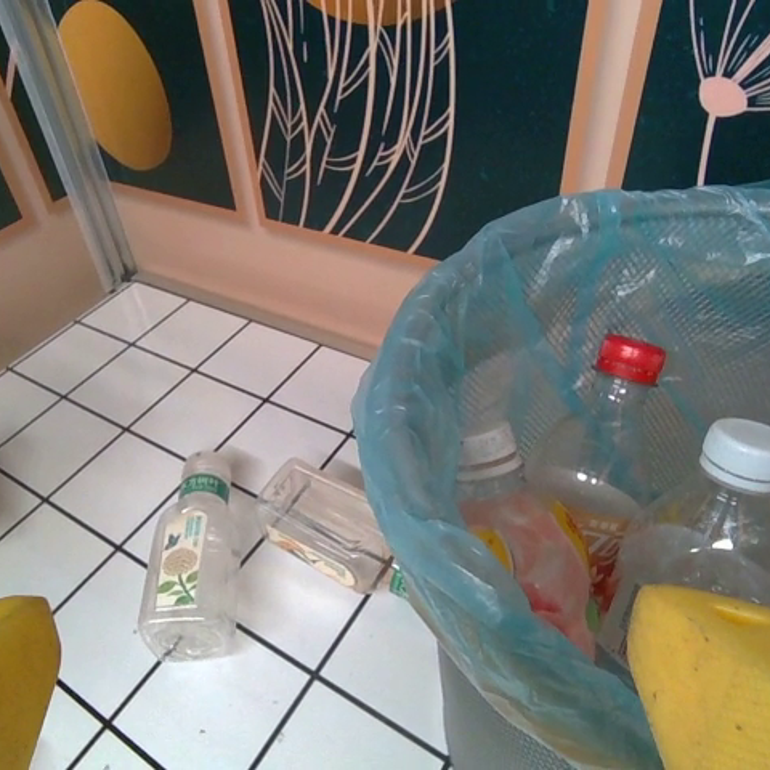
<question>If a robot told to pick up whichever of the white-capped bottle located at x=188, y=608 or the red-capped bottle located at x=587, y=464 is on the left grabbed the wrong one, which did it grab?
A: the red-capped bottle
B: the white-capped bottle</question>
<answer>A</answer>
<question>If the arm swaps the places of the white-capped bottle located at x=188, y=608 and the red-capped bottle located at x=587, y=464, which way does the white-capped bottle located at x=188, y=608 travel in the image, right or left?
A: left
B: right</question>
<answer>B</answer>
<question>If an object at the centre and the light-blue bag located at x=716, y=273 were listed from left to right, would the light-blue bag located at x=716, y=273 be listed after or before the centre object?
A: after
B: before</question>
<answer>A</answer>
